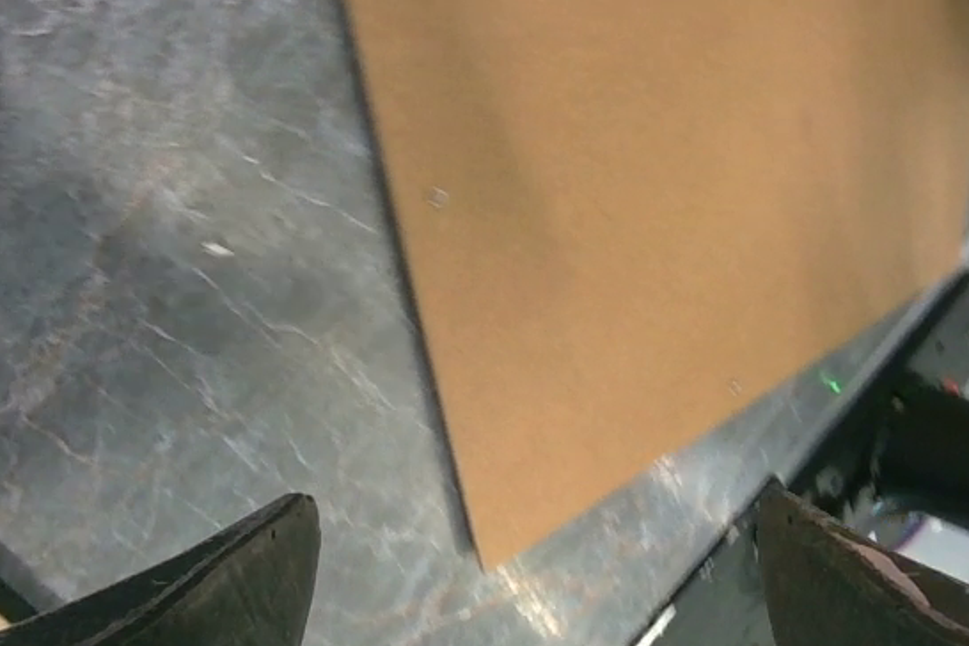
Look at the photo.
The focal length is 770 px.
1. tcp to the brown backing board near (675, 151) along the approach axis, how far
About 13.8 centimetres.
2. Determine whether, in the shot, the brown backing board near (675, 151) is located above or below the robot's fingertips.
In the shot, the brown backing board near (675, 151) is above the robot's fingertips.
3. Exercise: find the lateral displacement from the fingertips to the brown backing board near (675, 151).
My estimate is 4.4 centimetres to the right.
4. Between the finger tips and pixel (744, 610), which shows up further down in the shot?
Pixel (744, 610) is further down in the shot.
